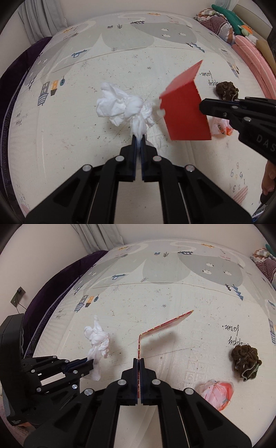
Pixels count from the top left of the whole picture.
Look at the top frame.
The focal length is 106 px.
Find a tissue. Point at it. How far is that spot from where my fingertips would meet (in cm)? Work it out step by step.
Where the fingertips would meet: pixel (138, 139), depth ≈ 13.1 cm
Tissue: pixel (120, 107), depth ≈ 12.5 cm
Ahead = object depth - fingertip depth = 12.5 - 13.1 = -0.6 cm
Right of the fingertips ≈ -2.1 cm
Down from the fingertips ≈ -4.1 cm
Straight-line distance = √(ahead² + right² + down²) = √((-0.6)² + (-2.1)² + (-4.1)²) = 4.6 cm
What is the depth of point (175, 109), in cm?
16.1
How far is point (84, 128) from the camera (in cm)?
22.6
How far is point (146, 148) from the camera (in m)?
0.09
